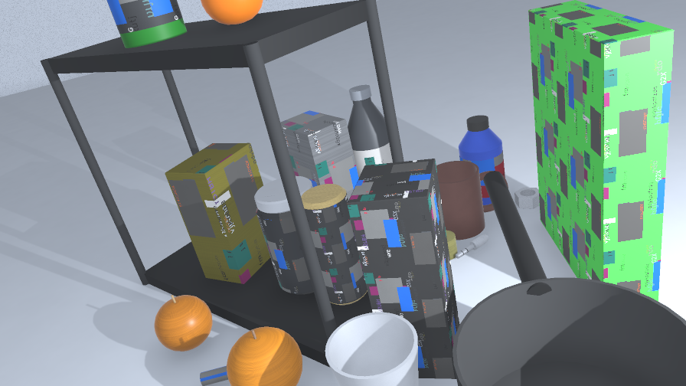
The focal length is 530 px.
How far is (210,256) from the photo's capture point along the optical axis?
69.4cm

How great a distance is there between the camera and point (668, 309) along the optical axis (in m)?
0.395

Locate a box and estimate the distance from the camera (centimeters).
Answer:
(222,210), 64.9 centimeters

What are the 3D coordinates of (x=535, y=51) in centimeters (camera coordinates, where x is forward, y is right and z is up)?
(59.2, 21.6, 15.8)

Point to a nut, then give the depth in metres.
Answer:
(527, 197), 0.736 metres

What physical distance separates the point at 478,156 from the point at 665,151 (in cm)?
30.2

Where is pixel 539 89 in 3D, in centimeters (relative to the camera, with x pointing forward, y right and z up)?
(60.4, 22.4, 11.8)

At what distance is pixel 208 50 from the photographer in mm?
429

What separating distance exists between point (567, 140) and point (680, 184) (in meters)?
0.292

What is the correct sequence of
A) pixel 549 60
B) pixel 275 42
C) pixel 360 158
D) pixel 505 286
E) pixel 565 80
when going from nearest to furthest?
pixel 275 42, pixel 565 80, pixel 549 60, pixel 505 286, pixel 360 158

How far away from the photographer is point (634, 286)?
0.508 metres

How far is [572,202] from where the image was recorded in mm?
559

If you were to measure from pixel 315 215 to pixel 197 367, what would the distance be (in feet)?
0.728

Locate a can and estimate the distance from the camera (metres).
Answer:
[334, 243], 0.566 metres

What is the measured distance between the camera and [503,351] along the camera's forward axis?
0.475 m

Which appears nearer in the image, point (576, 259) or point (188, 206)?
point (576, 259)

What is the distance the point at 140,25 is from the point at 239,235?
0.275m

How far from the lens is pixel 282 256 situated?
24.18 inches

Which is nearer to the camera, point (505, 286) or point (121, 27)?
point (121, 27)

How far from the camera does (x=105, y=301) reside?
2.495 ft
